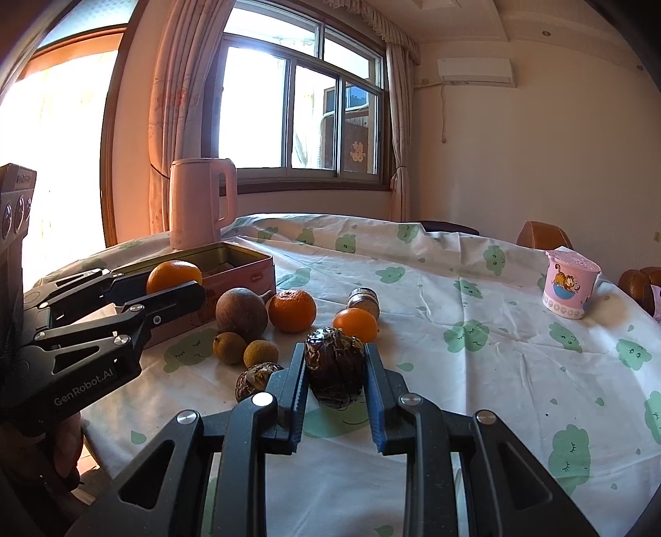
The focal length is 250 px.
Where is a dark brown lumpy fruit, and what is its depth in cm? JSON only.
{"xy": [334, 355], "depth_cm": 9.7}
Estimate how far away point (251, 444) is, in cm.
5.5
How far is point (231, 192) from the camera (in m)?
0.52
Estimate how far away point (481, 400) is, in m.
0.15
